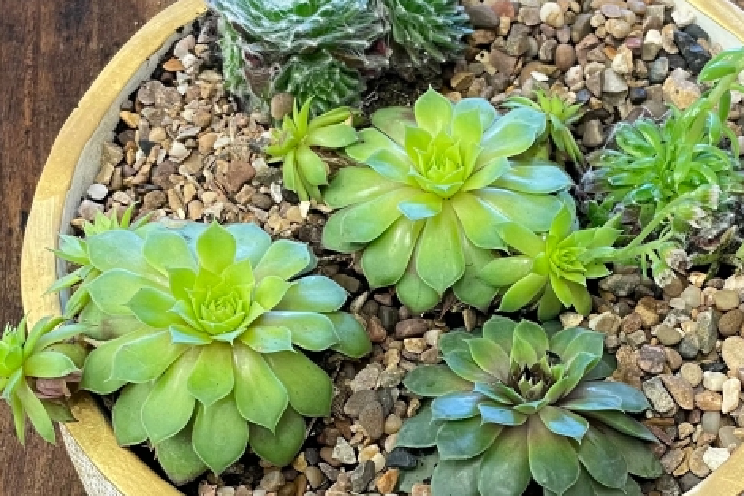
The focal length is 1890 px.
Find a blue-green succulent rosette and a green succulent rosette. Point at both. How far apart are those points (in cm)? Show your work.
Blue-green succulent rosette: at (531, 422), depth ≈ 49.6 cm
Green succulent rosette: at (214, 341), depth ≈ 49.2 cm
Offset in the image plane ≈ 8.5 cm
Depth offset = 49.6 - 49.2 = 0.4 cm
Straight-line distance = √(offset in the image plane² + depth offset²) = √(8.5² + 0.4²) = 8.5 cm
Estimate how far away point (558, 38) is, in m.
0.583
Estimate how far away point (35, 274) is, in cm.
52.3
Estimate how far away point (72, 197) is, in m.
0.543
